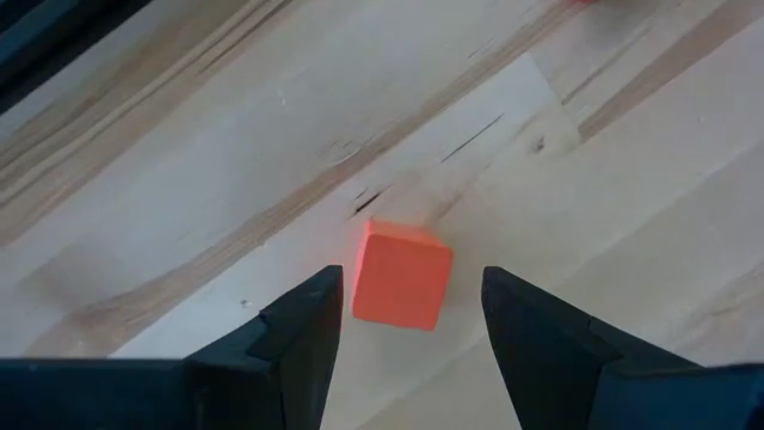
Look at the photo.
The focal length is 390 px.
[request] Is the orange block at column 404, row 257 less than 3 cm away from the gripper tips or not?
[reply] Yes
